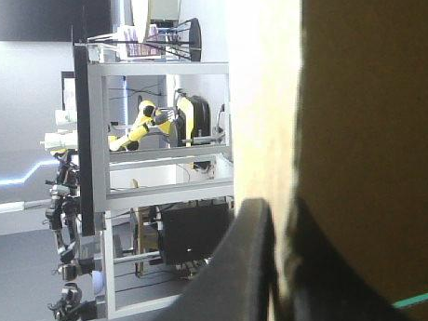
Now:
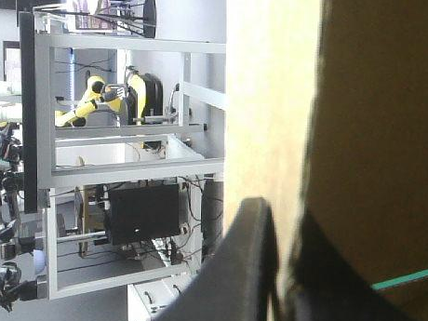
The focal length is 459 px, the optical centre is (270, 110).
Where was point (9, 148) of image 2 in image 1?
[68, 173]
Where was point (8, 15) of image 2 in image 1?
[66, 47]
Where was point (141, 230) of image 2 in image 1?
[193, 249]
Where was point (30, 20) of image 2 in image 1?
[83, 52]
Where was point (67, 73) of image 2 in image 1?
[121, 98]
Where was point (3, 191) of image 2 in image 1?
[63, 214]
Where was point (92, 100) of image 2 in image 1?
[144, 123]
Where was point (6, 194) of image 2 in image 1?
[66, 218]
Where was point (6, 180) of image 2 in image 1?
[65, 204]
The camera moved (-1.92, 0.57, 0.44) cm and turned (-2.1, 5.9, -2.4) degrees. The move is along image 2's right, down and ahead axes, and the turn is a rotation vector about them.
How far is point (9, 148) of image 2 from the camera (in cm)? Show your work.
In image 1: (68, 173)
Lens distortion: small
Corrected for the turn = (68, 173) rotated by (2.1, -5.9, 2.4) degrees = (7, 149)
Shift in x = 7 - 9 = -2 px, too small to triangulate
Depth ≈ 343.3 cm
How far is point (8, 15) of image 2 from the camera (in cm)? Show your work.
In image 1: (66, 47)
Lens distortion: small
Corrected for the turn = (66, 47) rotated by (2.1, -5.9, 2.4) degrees = (8, 16)
Shift in y = 16 - 15 = 1 px, too small to triangulate
Depth ≈ 495.5 cm
